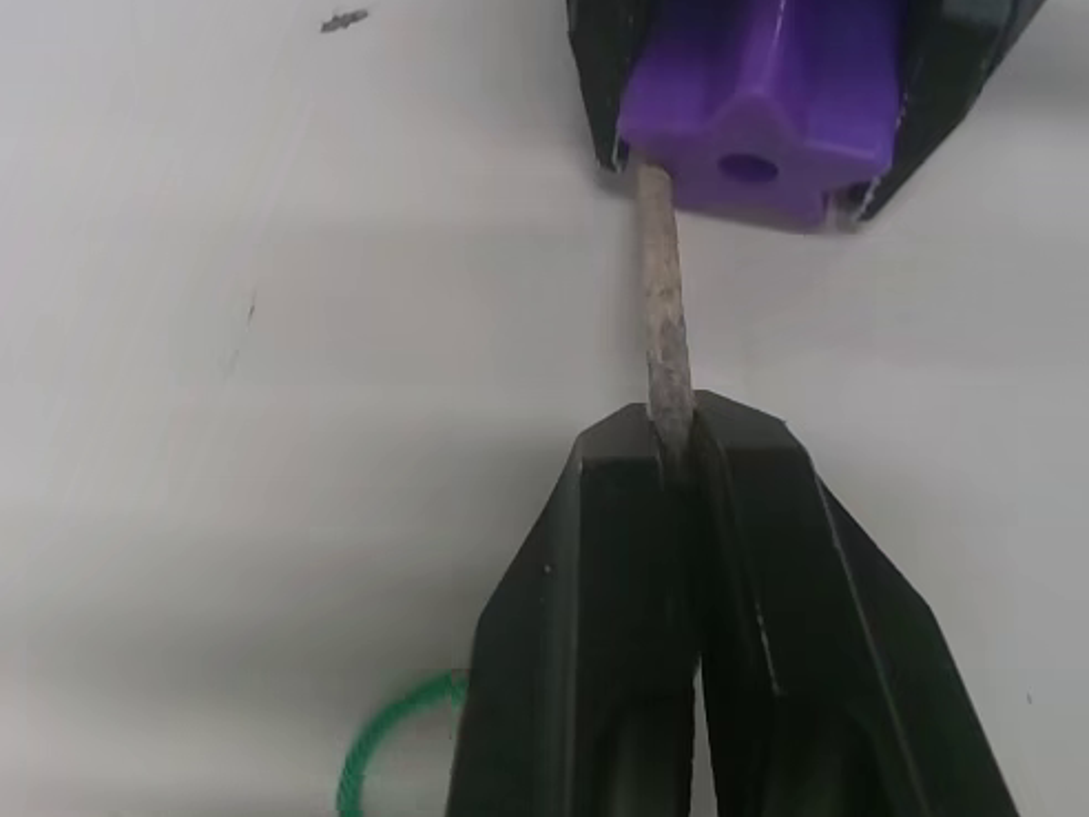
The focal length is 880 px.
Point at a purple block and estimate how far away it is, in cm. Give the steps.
Position in the image: (762, 85)
Edges: (652, 31), (895, 68)
Apparent span = √((895 − 652)² + (68 − 31)²) = 246 px
Actual span ≈ 2.8 cm
Distance = focal length × actual span ÷ apparent span = 880 × 2.8 ÷ 246 = 10.0 cm
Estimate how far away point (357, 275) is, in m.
0.119
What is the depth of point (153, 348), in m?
0.119
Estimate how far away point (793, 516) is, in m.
0.069
